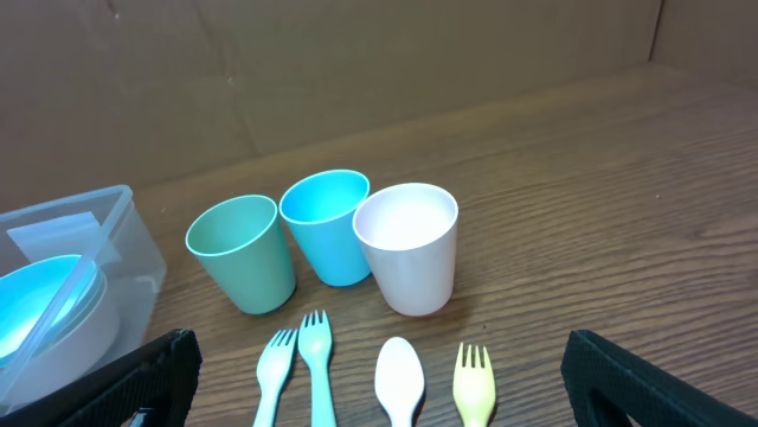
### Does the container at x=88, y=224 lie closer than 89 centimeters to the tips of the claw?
yes

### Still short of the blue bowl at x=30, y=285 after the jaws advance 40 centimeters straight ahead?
no

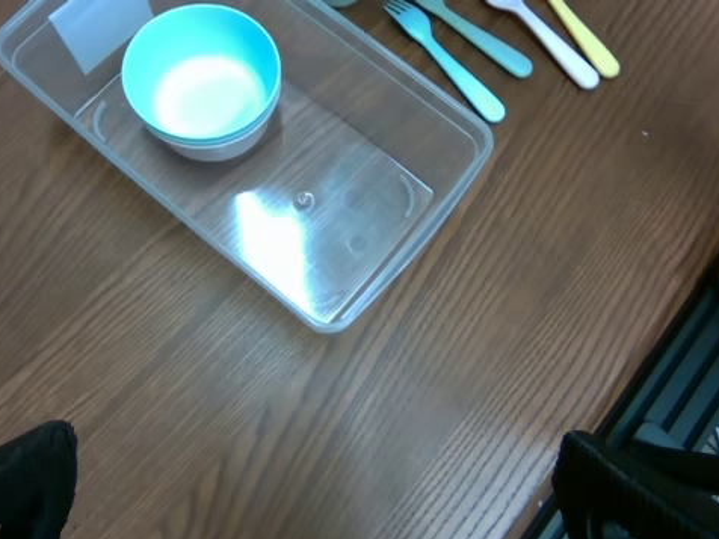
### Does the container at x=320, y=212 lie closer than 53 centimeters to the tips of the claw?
yes

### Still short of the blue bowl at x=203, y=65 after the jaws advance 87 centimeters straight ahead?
no

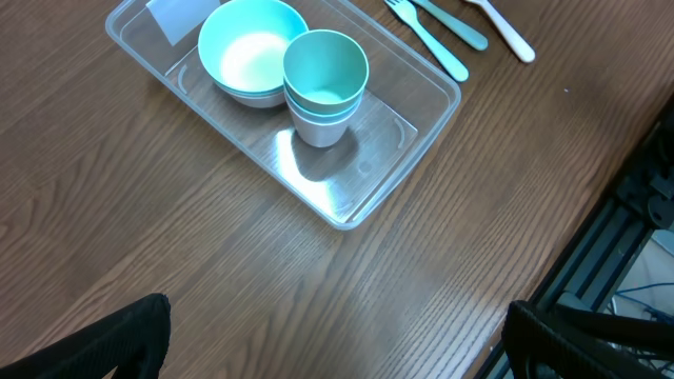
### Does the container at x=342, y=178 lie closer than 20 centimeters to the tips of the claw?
no

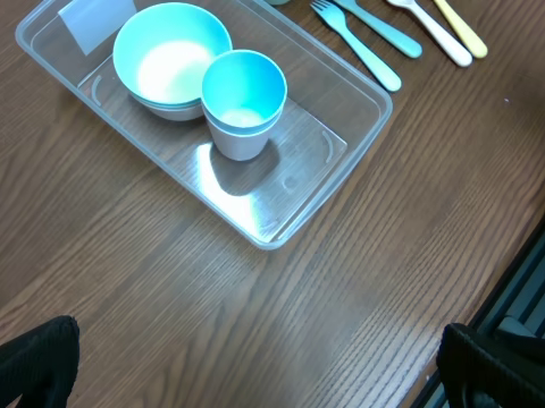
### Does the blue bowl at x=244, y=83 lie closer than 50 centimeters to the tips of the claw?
yes

